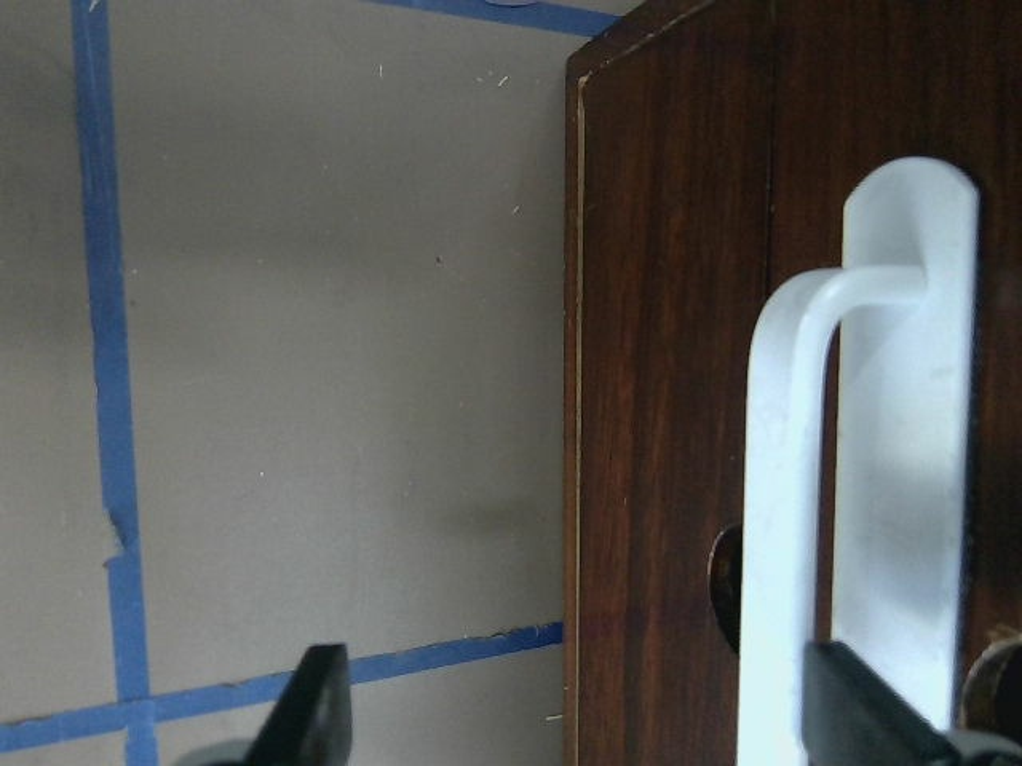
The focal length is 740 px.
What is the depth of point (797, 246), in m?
0.181
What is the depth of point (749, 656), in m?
0.146
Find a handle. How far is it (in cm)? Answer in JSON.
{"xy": [911, 216], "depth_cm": 14.4}
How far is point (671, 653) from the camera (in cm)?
23.5
